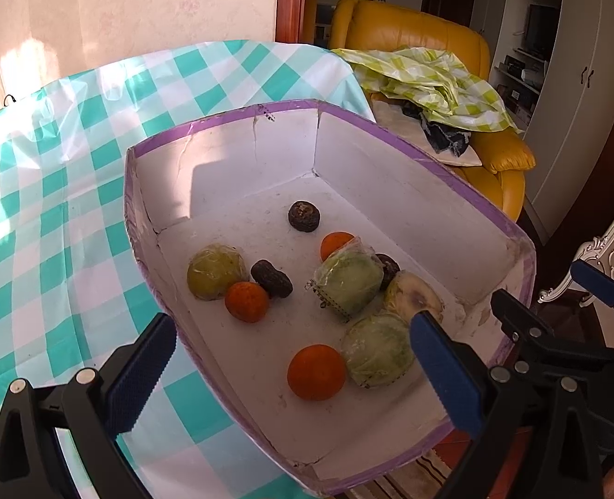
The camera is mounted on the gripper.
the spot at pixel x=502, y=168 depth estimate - 32.5 in
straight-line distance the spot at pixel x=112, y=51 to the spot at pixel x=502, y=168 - 57.2 in
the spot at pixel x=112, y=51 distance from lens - 25.4 in
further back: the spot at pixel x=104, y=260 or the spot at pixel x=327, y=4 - the spot at pixel x=327, y=4
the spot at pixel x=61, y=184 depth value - 13.9 in
